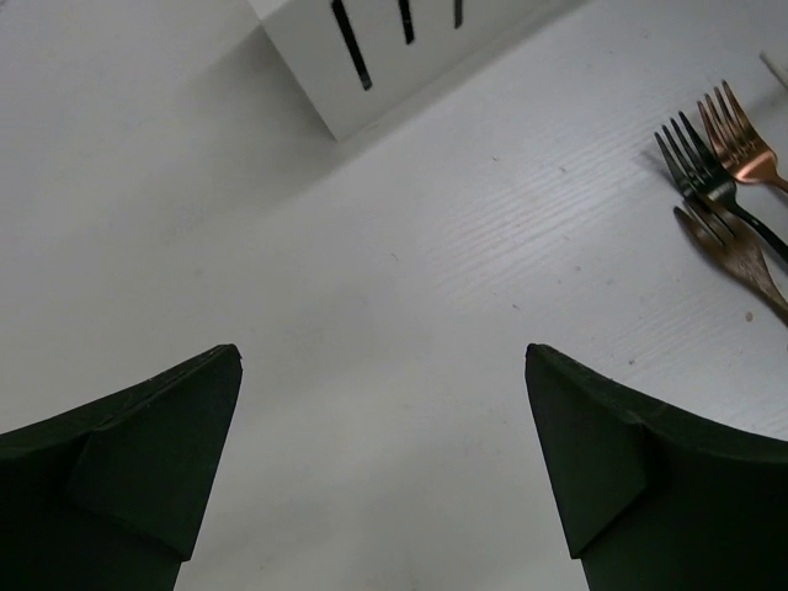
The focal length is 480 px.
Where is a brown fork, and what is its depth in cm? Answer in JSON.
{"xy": [743, 150], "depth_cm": 27.6}
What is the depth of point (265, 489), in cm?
30.5
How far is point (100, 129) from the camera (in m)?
0.343
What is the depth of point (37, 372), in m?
0.335
